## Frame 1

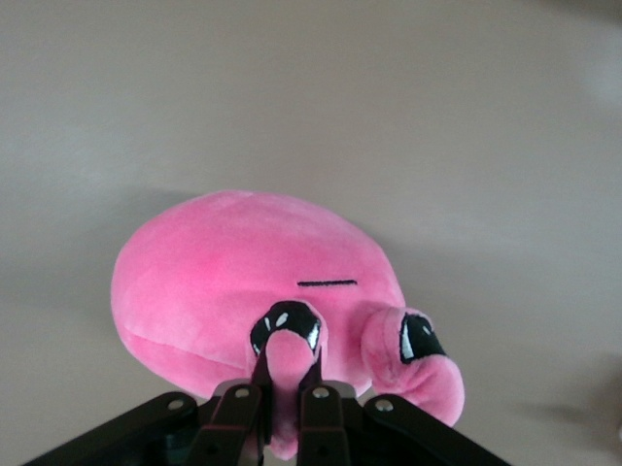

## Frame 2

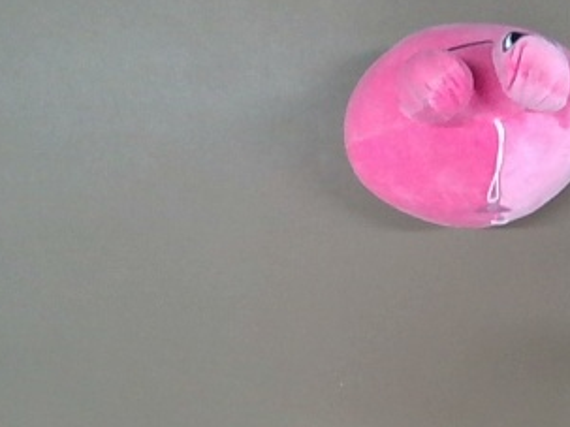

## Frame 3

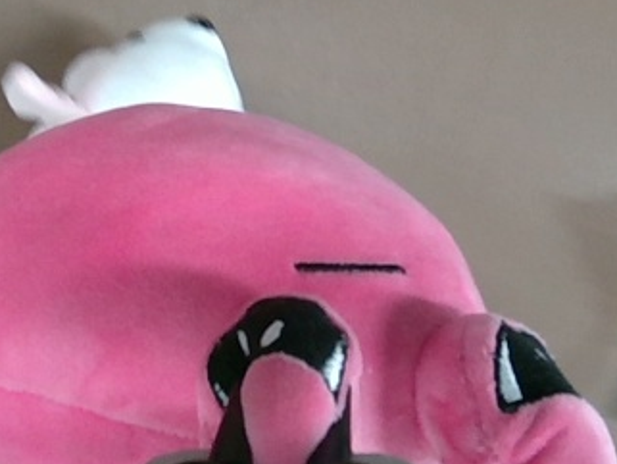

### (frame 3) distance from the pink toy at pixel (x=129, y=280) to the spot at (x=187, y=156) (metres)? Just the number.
0.036

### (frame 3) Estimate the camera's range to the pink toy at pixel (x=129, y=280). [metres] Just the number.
0.181

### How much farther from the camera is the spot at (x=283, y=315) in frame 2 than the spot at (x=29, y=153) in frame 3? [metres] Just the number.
0.461

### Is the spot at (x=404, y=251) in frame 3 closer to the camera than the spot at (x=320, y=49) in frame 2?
Yes

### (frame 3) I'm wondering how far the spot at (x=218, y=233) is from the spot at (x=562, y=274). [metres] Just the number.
0.688

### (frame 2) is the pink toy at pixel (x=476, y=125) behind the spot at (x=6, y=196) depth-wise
No

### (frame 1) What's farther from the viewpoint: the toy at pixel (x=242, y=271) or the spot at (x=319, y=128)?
spot at (x=319, y=128)

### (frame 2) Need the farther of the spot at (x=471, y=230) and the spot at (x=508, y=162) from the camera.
spot at (x=471, y=230)

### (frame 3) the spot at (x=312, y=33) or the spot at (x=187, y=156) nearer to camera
spot at (x=187, y=156)

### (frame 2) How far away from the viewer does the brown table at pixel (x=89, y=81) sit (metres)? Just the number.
0.672

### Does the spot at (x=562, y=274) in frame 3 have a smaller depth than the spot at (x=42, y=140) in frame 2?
No

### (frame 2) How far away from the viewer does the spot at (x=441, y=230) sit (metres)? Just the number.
0.622

